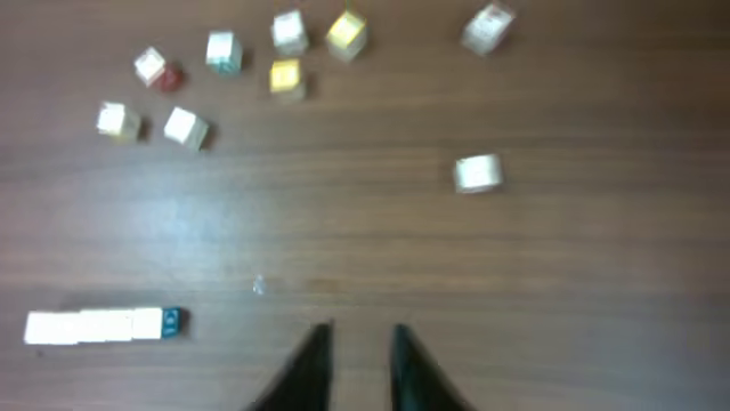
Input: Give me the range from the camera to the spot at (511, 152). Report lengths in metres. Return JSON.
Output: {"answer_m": 0.405}
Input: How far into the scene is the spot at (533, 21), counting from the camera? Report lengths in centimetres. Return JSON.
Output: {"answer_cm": 43.6}
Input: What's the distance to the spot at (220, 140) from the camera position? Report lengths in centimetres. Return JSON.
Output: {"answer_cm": 44.2}
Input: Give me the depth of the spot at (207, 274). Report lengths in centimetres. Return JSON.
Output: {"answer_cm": 40.6}
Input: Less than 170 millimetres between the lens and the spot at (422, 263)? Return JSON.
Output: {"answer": false}
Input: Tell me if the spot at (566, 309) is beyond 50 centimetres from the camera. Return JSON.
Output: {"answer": false}
